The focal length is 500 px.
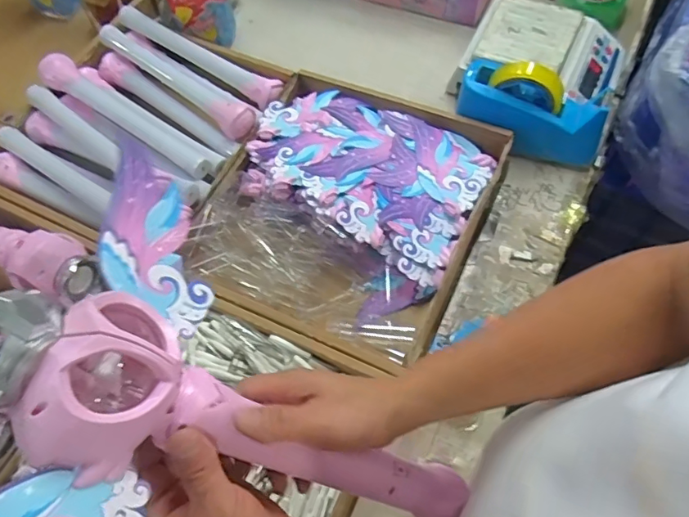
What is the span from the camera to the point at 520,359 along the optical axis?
0.345 metres

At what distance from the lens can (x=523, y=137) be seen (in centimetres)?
71.2

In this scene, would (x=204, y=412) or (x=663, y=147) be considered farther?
(x=663, y=147)

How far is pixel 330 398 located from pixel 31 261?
448 mm

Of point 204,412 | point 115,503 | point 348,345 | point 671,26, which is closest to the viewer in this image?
point 115,503

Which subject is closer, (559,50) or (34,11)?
(559,50)

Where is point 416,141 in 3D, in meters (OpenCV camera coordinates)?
(0.102, -0.164, 0.705)

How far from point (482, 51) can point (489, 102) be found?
0.347 feet

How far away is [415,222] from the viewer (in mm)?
646

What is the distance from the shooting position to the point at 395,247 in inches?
24.83

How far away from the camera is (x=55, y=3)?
90.4cm

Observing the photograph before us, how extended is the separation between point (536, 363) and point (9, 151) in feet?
2.523

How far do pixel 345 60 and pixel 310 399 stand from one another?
722mm

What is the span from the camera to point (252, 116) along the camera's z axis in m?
0.737

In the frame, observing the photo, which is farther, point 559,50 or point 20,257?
point 559,50

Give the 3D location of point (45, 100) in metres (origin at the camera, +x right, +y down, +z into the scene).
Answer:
(-0.444, -0.235, 0.747)

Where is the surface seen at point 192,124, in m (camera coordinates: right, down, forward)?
(-0.234, -0.206, 0.776)

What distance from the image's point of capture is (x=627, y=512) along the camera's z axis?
230 mm

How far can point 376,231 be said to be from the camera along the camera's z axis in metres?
0.631

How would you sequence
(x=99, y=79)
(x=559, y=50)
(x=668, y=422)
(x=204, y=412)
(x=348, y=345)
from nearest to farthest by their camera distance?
(x=668, y=422) → (x=204, y=412) → (x=348, y=345) → (x=559, y=50) → (x=99, y=79)

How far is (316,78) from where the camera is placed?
779 mm

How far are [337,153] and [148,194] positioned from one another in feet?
1.124

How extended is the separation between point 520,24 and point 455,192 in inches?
12.05
